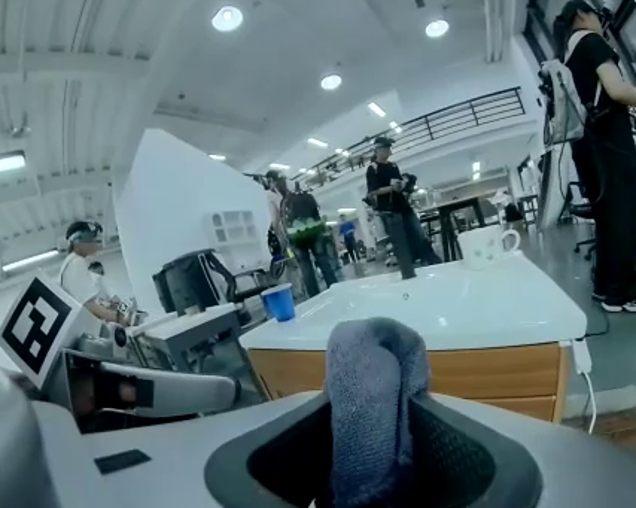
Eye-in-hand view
the spot at (484,119) camera depth (feet):
13.5
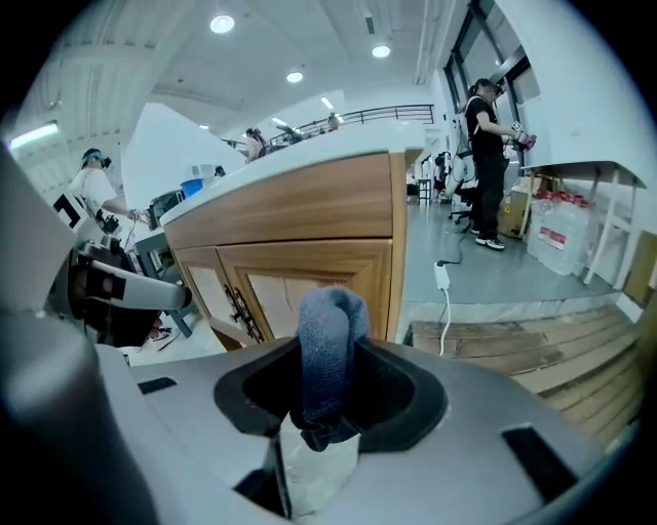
the spot at (375,273) camera depth (feet):
0.5
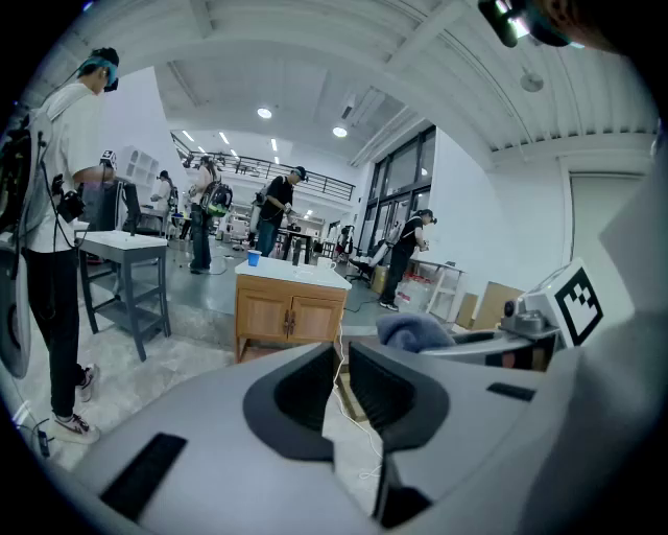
the spot at (339,223) camera depth (feet):
21.5
